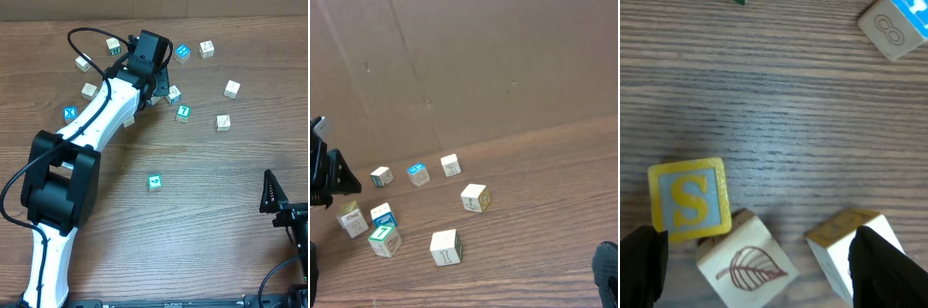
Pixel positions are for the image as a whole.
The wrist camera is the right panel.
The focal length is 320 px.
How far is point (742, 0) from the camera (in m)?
0.167
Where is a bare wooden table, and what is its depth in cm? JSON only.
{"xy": [775, 102], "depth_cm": 16.7}
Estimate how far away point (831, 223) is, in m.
0.157
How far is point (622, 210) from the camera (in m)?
0.149
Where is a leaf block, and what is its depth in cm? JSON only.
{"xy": [745, 268], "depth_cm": 12.4}
